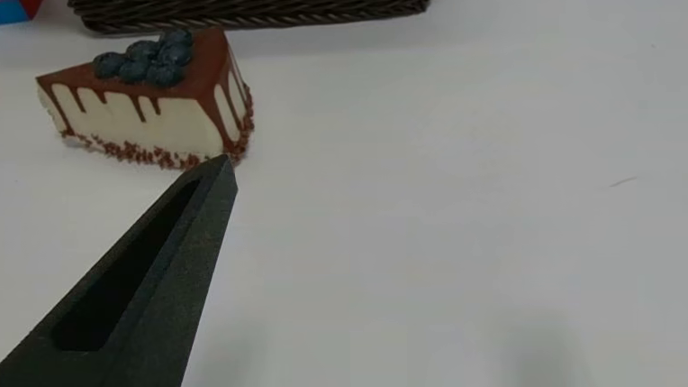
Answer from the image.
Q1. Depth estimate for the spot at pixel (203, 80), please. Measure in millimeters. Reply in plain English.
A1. The z-distance from the camera to the spot at pixel (203, 80) is 288 millimeters.

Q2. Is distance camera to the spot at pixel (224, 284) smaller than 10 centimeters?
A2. No

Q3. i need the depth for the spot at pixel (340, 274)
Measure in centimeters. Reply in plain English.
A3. The spot at pixel (340, 274) appears at a camera distance of 25.3 centimeters.

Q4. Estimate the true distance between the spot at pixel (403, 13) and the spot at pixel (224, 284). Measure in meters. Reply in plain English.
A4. The straight-line distance between the spot at pixel (403, 13) and the spot at pixel (224, 284) is 0.251 meters.

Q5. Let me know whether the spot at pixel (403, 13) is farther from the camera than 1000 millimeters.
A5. No

